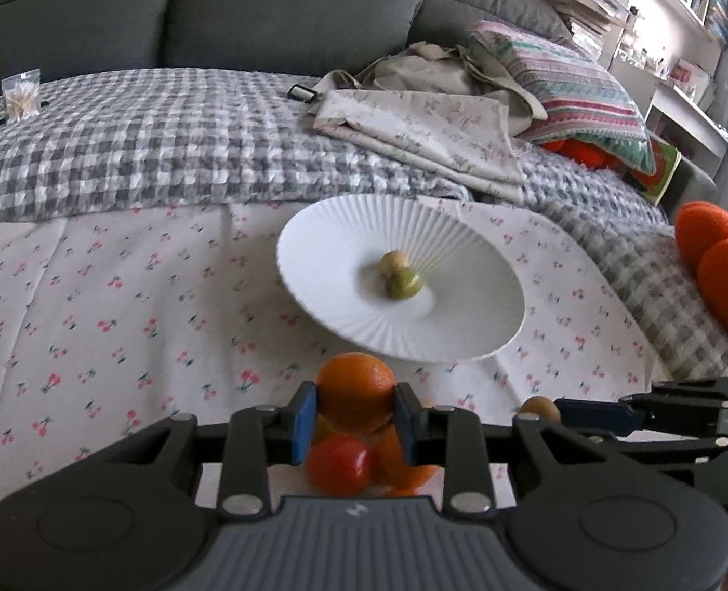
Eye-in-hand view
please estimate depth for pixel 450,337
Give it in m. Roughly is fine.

around 0.29 m

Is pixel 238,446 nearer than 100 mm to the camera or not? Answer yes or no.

yes

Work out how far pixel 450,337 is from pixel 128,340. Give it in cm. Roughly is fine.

around 25 cm

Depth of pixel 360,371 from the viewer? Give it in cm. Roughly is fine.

around 14 cm

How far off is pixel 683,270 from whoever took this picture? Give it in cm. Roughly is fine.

around 40 cm

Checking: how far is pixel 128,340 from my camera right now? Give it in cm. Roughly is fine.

around 25 cm

